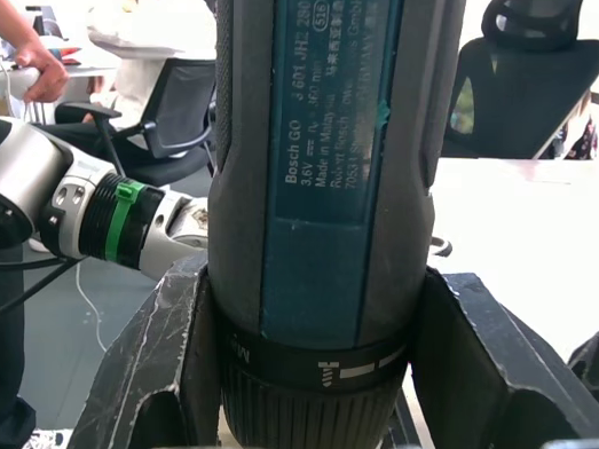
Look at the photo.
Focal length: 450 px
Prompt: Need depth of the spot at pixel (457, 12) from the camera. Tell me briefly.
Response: It's 6.0 centimeters away.

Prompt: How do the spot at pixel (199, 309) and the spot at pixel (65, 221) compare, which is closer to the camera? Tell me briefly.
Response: The spot at pixel (199, 309) is closest.

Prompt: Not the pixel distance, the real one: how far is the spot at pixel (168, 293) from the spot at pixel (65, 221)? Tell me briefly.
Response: Best guess: 22.9 centimeters.

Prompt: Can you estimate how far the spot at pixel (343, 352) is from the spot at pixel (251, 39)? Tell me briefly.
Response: Just about 4.9 centimeters.

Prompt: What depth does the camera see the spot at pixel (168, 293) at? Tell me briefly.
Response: Approximately 7.2 centimeters.

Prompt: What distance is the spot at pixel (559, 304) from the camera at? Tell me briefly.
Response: 37.0 centimeters or so.

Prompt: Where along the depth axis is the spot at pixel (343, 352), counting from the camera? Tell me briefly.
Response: Looks like 7.3 centimeters.

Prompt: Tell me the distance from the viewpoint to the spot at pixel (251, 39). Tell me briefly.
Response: About 5.9 centimeters from the camera.

